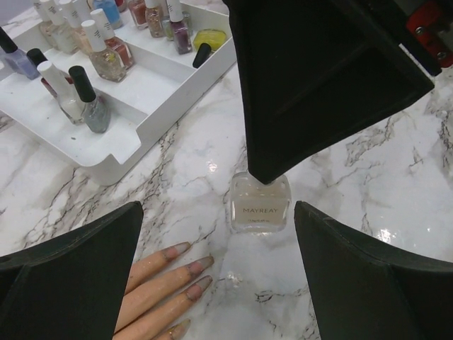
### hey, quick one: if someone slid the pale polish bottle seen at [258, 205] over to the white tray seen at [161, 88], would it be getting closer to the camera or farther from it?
farther

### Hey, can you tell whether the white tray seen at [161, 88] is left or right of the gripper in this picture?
left

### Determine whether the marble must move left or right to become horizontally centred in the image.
left

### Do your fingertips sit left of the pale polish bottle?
yes

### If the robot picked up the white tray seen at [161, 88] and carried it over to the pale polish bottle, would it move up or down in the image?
down

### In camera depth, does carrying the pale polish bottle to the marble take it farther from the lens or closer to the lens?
farther

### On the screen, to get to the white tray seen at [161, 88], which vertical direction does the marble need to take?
up

